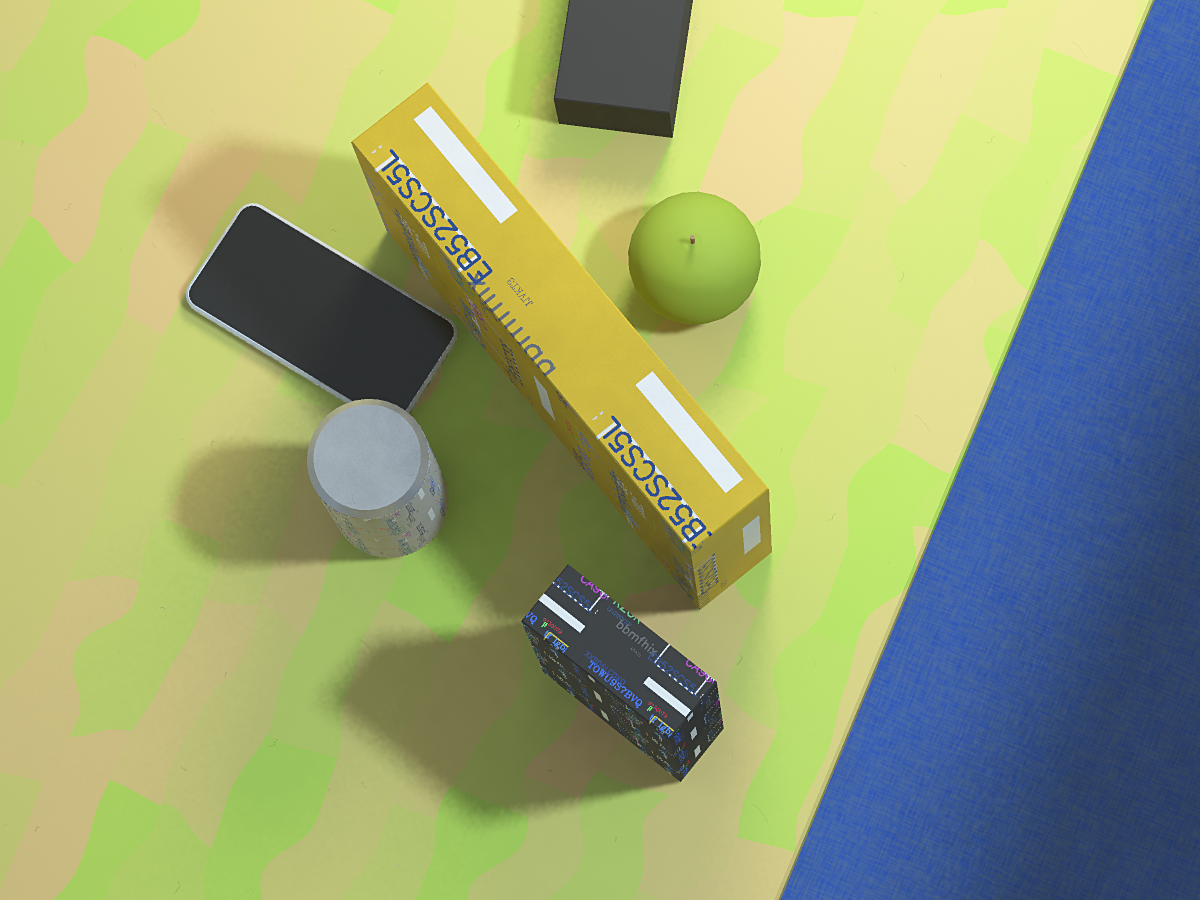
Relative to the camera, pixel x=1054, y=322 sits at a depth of 2.98 meters.
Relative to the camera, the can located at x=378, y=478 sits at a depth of 2.02 meters.
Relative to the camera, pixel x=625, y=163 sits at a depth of 2.18 meters.
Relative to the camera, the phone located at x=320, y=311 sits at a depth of 2.16 meters.
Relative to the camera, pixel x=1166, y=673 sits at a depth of 2.91 meters.
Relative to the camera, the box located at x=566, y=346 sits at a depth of 1.98 meters.
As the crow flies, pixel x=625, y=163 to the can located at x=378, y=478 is 0.27 meters.
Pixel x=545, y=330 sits 1.98 meters from the camera.
